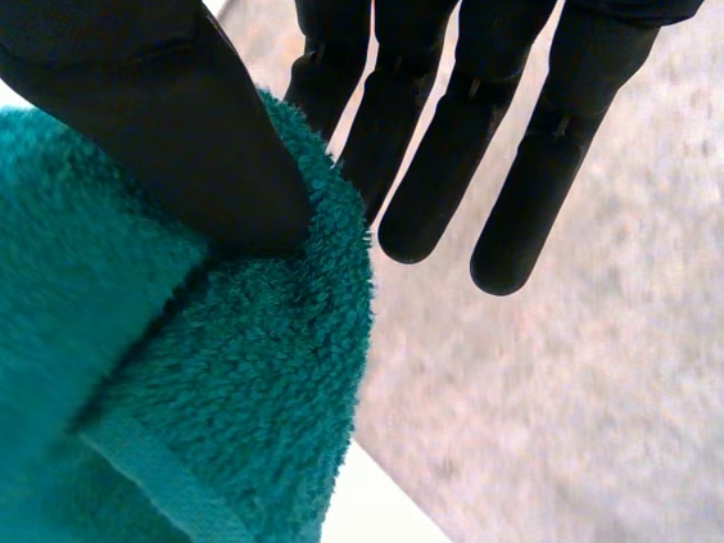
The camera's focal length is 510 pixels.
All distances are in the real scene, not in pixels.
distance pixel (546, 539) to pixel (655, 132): 50.2 centimetres
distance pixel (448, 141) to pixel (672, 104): 58.1 centimetres
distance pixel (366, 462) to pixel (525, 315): 29.8 centimetres
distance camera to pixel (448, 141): 13.4 centimetres
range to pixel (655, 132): 59.2 centimetres
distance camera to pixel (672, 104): 58.6 centimetres
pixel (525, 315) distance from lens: 64.7 centimetres
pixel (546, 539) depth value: 62.1 centimetres
